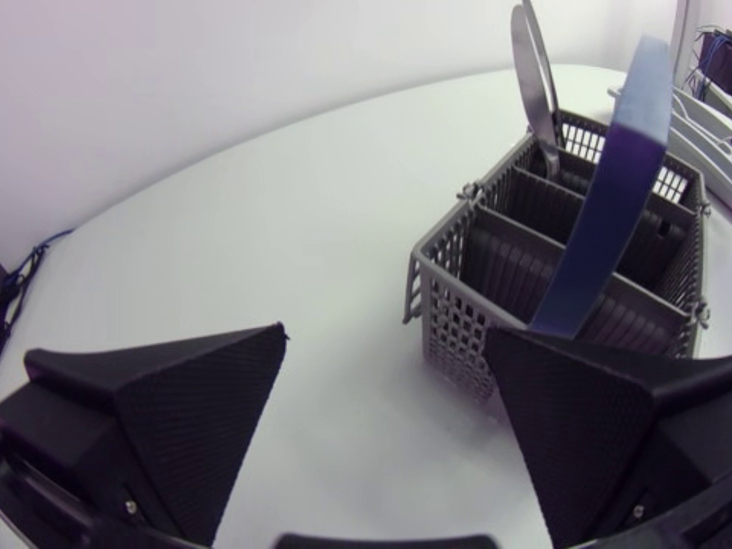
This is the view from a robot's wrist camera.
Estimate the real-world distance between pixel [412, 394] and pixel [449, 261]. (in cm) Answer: It comes to 10.5 cm.
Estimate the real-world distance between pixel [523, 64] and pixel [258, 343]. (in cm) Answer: It comes to 24.8 cm.
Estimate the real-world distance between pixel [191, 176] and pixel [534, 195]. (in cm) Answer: It comes to 47.8 cm.
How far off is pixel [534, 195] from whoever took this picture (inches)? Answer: Looks like 8.2 in.
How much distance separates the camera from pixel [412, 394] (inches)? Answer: Estimated at 9.3 in.
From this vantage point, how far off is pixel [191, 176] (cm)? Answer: Looks like 47.3 cm.
